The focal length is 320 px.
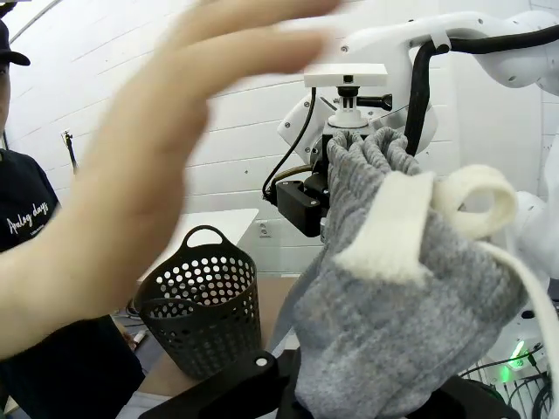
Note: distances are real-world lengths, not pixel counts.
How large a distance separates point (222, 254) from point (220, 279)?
0.061 metres

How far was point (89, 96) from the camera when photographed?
6.139 ft

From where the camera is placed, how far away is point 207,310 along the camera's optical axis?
0.470m

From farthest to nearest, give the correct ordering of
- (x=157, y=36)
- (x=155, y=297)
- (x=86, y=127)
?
(x=86, y=127), (x=157, y=36), (x=155, y=297)

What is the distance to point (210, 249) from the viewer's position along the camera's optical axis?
2.208ft

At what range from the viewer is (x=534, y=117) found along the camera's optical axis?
130.4 cm

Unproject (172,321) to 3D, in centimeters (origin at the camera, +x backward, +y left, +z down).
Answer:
(-45.9, 16.7, 17.1)

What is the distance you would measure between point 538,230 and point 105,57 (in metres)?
2.376

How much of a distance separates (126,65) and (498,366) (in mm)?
2335

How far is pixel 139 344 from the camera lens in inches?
75.51

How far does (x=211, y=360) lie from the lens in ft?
1.721

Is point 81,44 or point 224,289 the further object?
point 81,44

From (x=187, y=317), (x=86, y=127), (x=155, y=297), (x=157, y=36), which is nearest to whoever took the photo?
(x=187, y=317)

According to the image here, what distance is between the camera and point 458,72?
1.347m

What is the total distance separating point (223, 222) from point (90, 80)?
1.550 meters

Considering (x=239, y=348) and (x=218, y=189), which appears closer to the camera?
(x=239, y=348)

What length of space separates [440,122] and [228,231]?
4.011 ft

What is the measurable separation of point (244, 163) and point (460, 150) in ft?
4.033

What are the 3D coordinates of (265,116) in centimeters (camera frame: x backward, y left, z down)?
(-169.1, 7.4, -53.7)

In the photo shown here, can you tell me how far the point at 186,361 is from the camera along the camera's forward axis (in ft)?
1.717

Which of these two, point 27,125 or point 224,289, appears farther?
point 27,125

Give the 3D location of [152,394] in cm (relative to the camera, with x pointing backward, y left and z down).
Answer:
(-53.4, 25.7, 37.0)

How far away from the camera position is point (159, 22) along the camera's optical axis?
62.84 inches
